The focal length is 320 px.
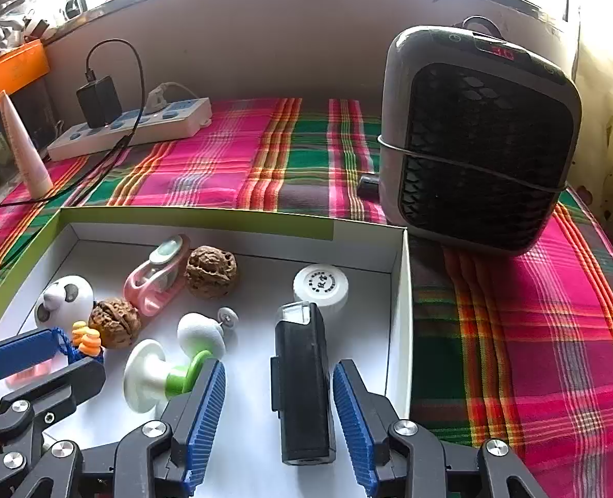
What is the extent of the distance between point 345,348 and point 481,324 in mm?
80

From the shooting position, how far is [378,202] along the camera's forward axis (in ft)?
0.75

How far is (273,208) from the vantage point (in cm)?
22.2

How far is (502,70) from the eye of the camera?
113 mm

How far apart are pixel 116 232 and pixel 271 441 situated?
17.2cm

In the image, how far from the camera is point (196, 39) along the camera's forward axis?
1.284 ft

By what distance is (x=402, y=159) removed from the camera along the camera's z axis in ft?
0.53

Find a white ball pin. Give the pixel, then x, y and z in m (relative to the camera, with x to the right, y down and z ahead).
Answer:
[201,332], at (-0.045, 0.035, 0.127)

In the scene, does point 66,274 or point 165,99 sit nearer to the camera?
point 66,274

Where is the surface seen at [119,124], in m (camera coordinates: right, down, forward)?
(-0.230, -0.167, 0.330)

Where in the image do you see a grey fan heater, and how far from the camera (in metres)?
(479, 149), 0.140 metres

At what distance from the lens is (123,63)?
40.5cm

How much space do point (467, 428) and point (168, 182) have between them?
279mm

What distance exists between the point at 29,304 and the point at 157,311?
11.2cm

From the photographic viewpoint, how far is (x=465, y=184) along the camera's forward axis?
0.508 ft

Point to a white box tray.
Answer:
(399,303)

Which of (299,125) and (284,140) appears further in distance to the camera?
(299,125)

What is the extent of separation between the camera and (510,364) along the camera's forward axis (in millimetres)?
136

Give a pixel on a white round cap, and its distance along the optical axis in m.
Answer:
(319, 285), 0.150 m

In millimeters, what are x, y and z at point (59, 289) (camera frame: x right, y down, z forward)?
(-146, 20, 145)

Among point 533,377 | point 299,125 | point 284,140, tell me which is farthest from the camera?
point 299,125
